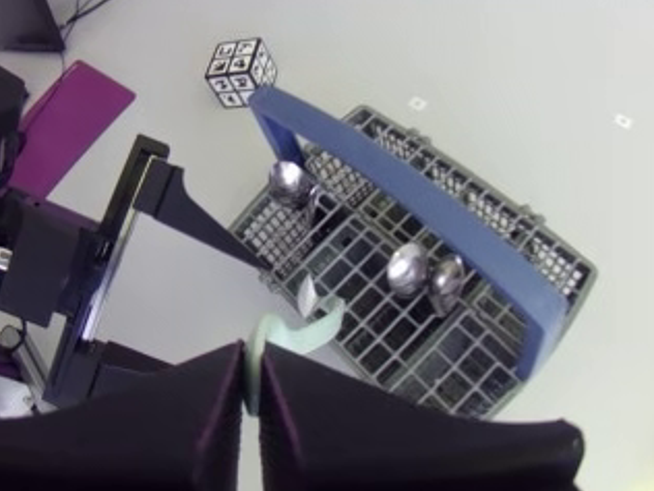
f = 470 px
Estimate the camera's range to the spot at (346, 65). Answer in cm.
around 54.6 cm
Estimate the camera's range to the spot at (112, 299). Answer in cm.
around 48.7 cm
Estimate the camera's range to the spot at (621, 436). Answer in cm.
around 30.7 cm
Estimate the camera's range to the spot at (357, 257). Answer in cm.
around 30.5 cm
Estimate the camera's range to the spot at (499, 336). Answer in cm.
around 25.9 cm
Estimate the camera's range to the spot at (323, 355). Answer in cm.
around 40.2 cm
